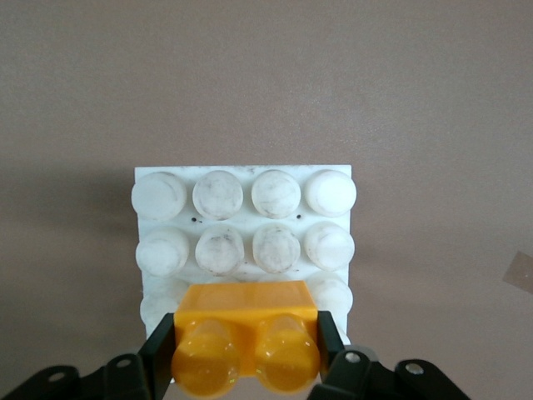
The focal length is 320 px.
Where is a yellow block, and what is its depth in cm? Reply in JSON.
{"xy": [237, 329], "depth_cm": 13.7}
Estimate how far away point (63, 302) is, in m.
0.20
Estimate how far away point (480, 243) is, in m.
0.22
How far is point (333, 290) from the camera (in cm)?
18.9
